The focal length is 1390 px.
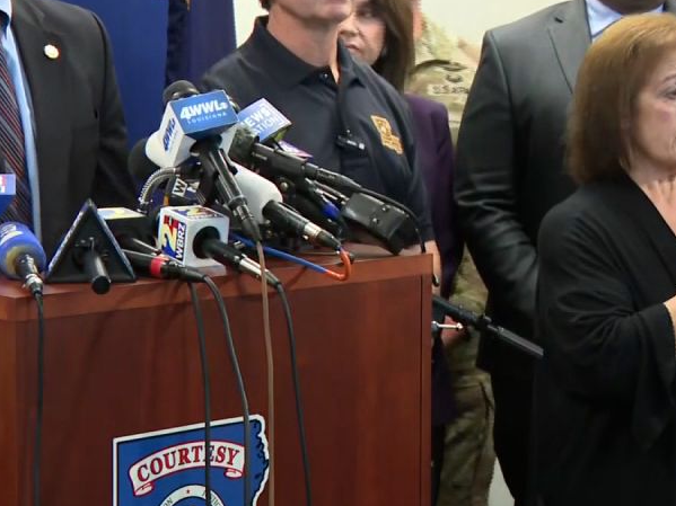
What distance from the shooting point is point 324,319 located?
5.37 ft

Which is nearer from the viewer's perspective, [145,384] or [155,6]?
[145,384]

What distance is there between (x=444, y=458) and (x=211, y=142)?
1.91m

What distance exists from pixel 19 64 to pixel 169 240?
0.86 meters

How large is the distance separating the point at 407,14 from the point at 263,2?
0.56 m

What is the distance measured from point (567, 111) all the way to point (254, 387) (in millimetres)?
1452

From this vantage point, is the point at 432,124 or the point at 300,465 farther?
the point at 432,124

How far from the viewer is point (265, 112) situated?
5.46ft

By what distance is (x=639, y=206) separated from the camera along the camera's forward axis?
2358 millimetres

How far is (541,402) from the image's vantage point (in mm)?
2409

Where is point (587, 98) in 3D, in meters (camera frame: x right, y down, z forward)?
(0.44, -0.27, 2.44)

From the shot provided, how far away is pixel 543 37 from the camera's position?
2.93 m

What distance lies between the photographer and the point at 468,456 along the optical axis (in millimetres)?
3308

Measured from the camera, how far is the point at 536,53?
2911 mm

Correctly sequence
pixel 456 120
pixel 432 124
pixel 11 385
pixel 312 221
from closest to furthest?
pixel 11 385 < pixel 312 221 < pixel 432 124 < pixel 456 120

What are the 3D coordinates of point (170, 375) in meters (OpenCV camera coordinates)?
(-0.18, 0.13, 1.52)

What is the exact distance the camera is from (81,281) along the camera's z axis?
1481 millimetres

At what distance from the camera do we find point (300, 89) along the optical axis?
2.52m

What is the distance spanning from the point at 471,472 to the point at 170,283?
1.93 meters

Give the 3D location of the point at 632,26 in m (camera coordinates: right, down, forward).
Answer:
(0.52, -0.40, 2.41)

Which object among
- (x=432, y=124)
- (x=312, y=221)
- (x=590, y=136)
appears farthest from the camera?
(x=432, y=124)

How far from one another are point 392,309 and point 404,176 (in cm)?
93

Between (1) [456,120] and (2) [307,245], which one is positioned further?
(1) [456,120]
